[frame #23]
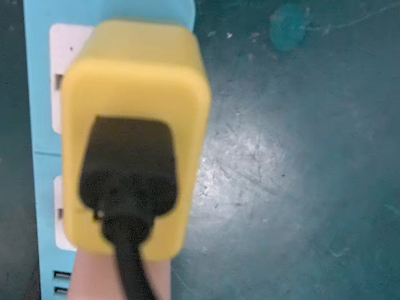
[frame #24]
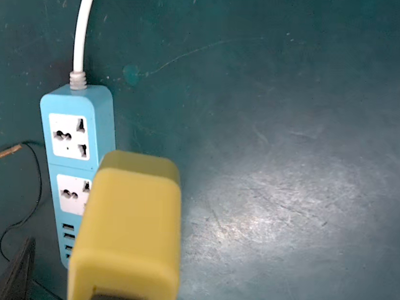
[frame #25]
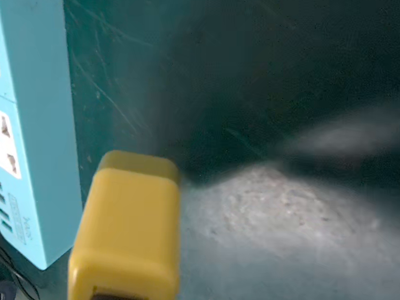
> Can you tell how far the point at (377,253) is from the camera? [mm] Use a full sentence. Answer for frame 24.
By my estimate, the point at (377,253) is 263 millimeters from the camera.
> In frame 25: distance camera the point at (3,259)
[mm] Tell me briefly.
The depth of the point at (3,259) is 285 millimeters.
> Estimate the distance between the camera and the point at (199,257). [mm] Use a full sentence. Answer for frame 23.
From the lens, the point at (199,257) is about 177 millimeters away.
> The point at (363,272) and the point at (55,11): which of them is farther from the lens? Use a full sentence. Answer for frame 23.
Comparing the point at (55,11) and the point at (363,272), the more distant object is the point at (363,272).
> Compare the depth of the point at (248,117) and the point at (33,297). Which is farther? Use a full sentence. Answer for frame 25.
As for the point at (248,117) and the point at (33,297), the farther away is the point at (33,297).
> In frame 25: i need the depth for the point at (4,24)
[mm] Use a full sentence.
The distance from the camera to the point at (4,24) is 107 millimeters.
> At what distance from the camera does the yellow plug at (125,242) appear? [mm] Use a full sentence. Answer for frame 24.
Seen from the camera, the yellow plug at (125,242) lies at a depth of 75 millimeters.
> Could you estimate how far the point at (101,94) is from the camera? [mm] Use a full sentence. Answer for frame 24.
The distance between the lens and the point at (101,94) is 243 millimeters.
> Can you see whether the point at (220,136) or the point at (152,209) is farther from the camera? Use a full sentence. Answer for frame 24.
Of the point at (220,136) and the point at (152,209), the more distant from the viewpoint is the point at (220,136).
